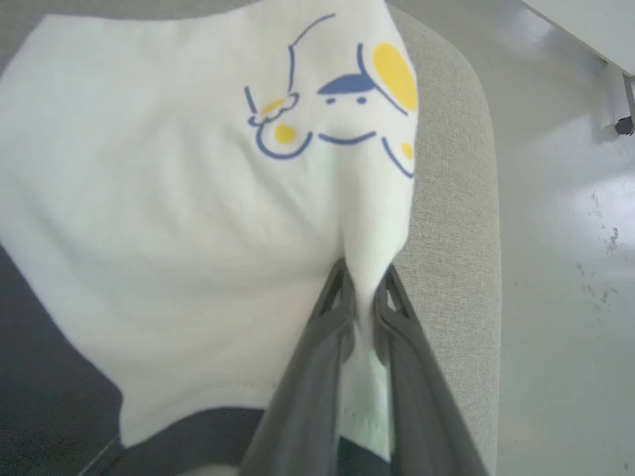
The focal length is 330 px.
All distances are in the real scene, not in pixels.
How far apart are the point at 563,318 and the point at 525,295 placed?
12.4 cm

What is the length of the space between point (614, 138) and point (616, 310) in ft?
1.817

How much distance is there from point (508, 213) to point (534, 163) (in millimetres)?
199

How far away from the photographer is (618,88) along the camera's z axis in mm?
971

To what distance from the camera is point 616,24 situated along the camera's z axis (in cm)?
77.9

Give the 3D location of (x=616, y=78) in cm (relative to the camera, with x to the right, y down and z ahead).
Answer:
(101.7, -54.7, 98.1)

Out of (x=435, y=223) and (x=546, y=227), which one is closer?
(x=435, y=223)

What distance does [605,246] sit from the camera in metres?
0.796

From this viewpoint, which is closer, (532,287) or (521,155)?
(532,287)

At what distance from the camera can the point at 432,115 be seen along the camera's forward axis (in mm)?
247

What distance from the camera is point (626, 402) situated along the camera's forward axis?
0.703 metres

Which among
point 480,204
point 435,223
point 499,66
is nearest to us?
point 435,223

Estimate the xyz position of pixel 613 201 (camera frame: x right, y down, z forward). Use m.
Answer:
(0.857, -0.105, 0.849)

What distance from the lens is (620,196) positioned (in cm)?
86.3

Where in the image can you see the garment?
[158, 219]

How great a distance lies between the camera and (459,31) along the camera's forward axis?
81.4 centimetres

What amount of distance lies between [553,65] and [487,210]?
1015 millimetres

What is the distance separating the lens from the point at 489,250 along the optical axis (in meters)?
0.246
